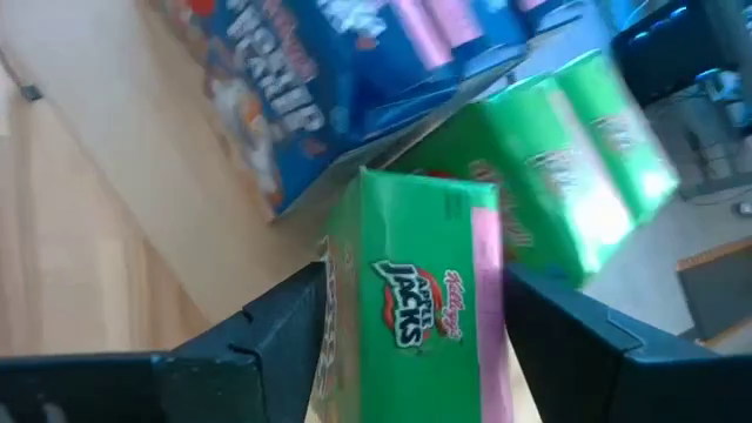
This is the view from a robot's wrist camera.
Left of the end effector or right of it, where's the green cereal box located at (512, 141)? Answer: right
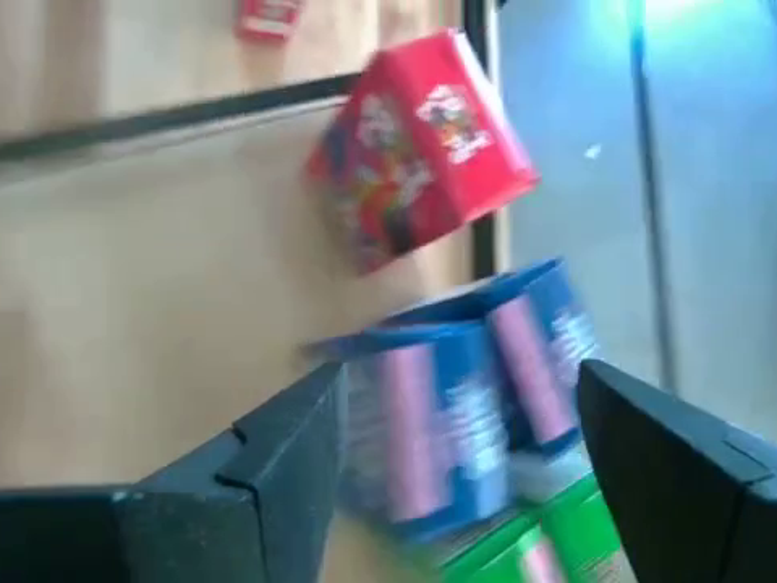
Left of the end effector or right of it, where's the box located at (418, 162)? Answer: left
